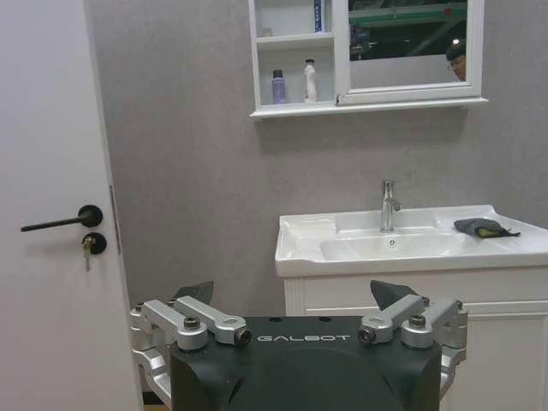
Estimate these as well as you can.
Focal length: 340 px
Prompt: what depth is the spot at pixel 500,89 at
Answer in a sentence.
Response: Seen from the camera, the spot at pixel 500,89 lies at a depth of 118.1 centimetres.

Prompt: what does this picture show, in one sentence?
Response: a robot's view of a bathroom setup with a white sink, a mirrored wall cabinet and a white door, with part of the robot at the bottom.

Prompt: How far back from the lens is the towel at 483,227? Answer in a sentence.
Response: Measured from the camera, the towel at 483,227 is 106.9 centimetres away.

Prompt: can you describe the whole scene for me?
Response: it's a bathroom-like space with a grey wall, a white door with a black handle on the left, and a white sink on a vanity to the right with a dark cloth on its edge. above the sink is a white mirrored cabinet with open shelves holding a couple of bottles. a dark robot part labeled galbot with silver gripper-like linkages fills the bottom of the view.

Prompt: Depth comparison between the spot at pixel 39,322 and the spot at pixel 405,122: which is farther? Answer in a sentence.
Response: Comparing the spot at pixel 39,322 with the spot at pixel 405,122, the object at greater depth is the spot at pixel 405,122.

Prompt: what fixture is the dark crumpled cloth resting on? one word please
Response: sink

